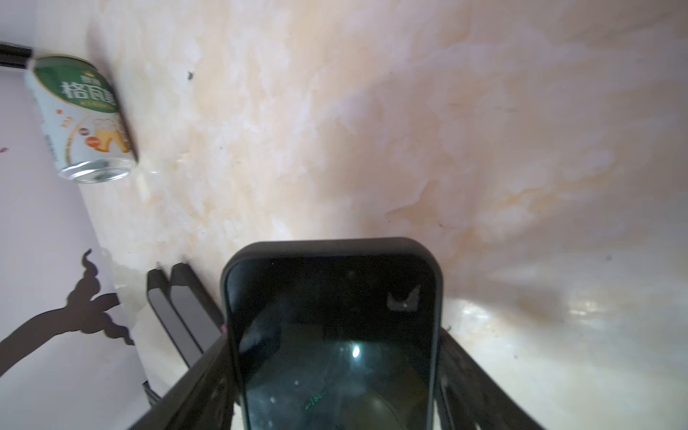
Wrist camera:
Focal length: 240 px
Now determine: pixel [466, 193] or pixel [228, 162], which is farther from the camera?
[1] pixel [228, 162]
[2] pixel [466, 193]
1
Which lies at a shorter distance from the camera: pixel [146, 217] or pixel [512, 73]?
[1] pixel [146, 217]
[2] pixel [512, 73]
2
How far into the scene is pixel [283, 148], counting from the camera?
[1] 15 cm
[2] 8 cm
1
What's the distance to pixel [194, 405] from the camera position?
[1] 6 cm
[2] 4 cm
1
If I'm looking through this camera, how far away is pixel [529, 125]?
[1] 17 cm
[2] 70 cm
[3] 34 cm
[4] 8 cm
4
